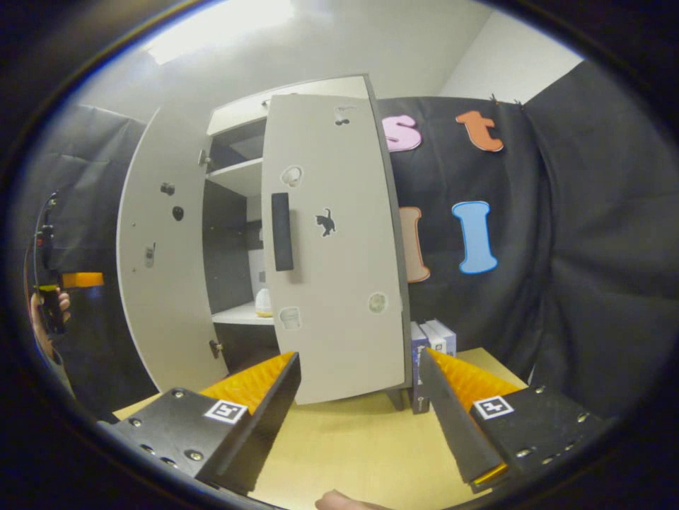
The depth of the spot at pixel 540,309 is 0.32 meters.
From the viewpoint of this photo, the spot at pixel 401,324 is 0.19 meters away.
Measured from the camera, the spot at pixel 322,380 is 0.17 meters away.
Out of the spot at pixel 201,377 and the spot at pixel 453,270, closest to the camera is the spot at pixel 201,377.
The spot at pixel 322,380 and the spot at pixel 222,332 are 0.16 meters apart.
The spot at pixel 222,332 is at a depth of 0.25 meters.
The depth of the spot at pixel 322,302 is 0.17 meters.
